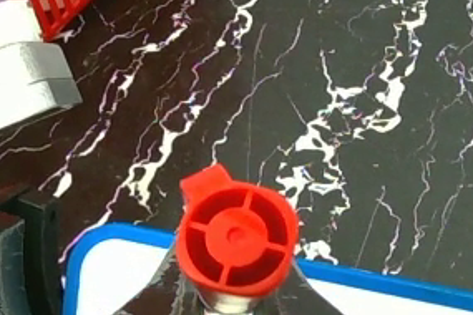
distance from camera to the red cap: 9 cm.
